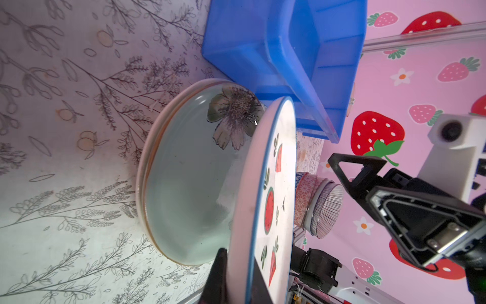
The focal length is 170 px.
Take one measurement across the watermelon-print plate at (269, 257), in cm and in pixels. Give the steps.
Physical span ≈ 9.3 cm
Edge pixels: (256, 287), (277, 99)
Apparent span = √((277 - 256)² + (287 - 99)²) = 189 px
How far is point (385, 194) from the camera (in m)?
0.16
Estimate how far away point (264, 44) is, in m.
0.12
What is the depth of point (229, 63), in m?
0.18
